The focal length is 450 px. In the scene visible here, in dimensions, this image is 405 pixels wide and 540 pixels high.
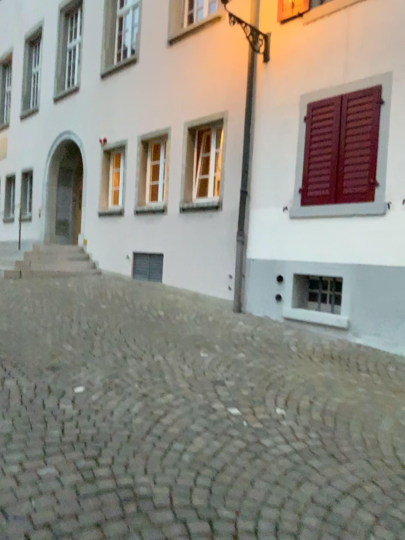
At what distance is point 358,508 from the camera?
7.44ft

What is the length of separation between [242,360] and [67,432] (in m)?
2.28

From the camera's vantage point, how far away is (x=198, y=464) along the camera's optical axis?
257 cm

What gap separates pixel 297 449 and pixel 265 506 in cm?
69

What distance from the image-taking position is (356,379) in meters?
4.31

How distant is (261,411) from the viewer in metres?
3.43

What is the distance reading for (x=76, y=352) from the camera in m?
4.64

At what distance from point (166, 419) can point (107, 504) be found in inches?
41.4

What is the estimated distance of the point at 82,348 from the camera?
4.81 m

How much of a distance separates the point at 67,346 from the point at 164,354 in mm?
1069

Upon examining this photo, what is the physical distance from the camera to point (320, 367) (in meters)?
4.67

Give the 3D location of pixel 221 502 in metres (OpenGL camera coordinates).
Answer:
(0.10, -1.18, -2.22)

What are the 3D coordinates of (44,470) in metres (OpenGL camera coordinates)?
(-0.83, -1.09, -2.36)

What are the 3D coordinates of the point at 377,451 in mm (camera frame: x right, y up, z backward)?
(1137, -1210, -2891)

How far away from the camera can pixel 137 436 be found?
2852 mm

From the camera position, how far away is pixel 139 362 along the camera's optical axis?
14.5 feet
